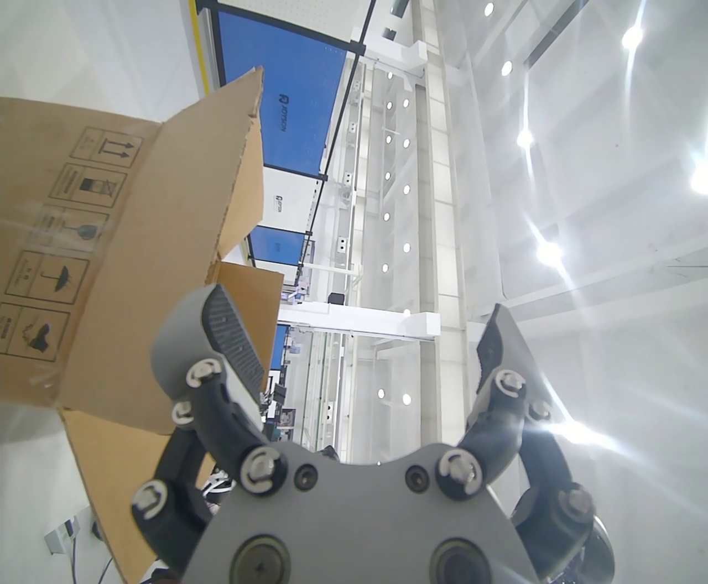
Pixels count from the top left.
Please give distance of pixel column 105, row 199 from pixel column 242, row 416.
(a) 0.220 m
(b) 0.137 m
a
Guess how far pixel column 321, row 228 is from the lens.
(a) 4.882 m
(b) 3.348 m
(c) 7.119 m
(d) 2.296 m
c
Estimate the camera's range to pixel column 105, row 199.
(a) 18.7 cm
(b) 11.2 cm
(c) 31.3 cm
a
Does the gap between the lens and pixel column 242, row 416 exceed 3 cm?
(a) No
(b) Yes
b
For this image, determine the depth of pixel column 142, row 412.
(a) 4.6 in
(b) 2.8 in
a
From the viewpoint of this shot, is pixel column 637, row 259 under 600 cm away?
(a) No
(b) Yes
b
